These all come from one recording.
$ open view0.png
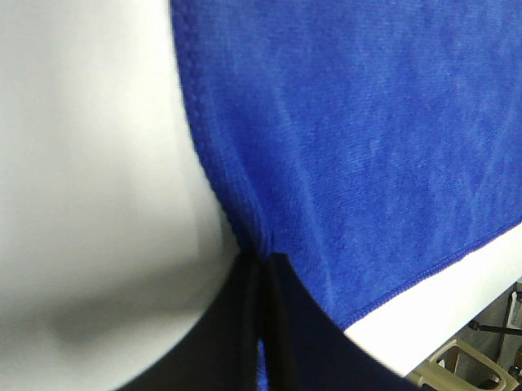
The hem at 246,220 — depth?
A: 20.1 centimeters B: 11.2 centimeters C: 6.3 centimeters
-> B
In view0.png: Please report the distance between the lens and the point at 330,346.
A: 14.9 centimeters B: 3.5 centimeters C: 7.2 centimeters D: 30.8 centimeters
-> C
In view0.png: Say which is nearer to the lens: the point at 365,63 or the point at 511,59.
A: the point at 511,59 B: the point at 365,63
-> B
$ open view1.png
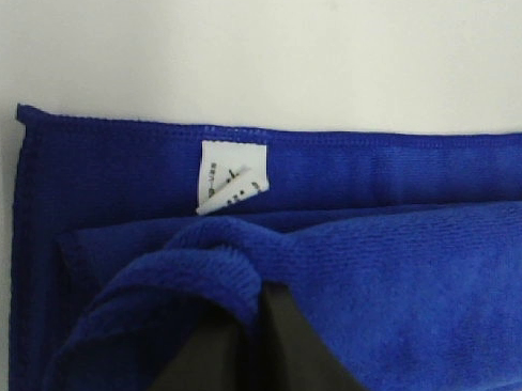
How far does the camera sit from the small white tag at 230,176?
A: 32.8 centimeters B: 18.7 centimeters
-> B
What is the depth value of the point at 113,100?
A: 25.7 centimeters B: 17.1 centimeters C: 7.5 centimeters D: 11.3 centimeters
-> B
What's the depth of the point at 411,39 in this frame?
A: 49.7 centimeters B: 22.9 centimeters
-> B
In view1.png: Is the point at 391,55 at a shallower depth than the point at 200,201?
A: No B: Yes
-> A
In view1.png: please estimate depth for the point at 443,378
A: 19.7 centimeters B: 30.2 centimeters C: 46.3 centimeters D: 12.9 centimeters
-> A
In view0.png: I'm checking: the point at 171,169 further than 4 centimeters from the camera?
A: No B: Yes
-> B
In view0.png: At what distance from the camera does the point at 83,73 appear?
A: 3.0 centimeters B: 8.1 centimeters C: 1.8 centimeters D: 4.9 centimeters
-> B
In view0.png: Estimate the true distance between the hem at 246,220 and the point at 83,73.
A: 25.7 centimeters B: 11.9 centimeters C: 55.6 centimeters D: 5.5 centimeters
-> D
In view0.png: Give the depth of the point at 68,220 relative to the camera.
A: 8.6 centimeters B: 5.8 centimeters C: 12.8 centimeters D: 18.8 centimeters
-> A
